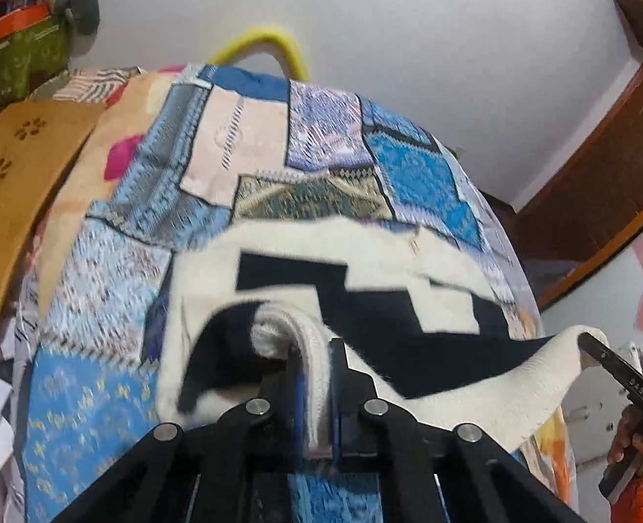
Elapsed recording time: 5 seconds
Q: From this vantage point, how far off is the white wall seen at (440, 55), in mm? Just the number.
A: 1165
Q: So which is further, point (514, 241) or point (567, 318)?
A: point (514, 241)
Q: closer one? the sweater seen at (416, 349) / the bed cover seen at (239, 153)
A: sweater
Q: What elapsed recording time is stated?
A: The stated elapsed recording time is 5 seconds.
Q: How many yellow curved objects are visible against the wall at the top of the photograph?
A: One
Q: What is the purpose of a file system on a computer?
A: A file system organises how data is stored on and retrieved from a storage device.
Q: How far is the white wall seen at (440, 55) to the bed cover seen at (239, 153), in mm? Just the number.
A: 1312
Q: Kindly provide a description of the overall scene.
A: A black gripper extends from the bottom of the view towards a cream and black knitted garment. The garment rests on a patchwork cover with many blue patterned sections. A pale wall rises behind it, with brown wooden surfaces at the right.
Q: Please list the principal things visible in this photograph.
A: Patchwork cover, cream and black knitted garment, black gripper, yellow curved object, wall, brown wooden surface
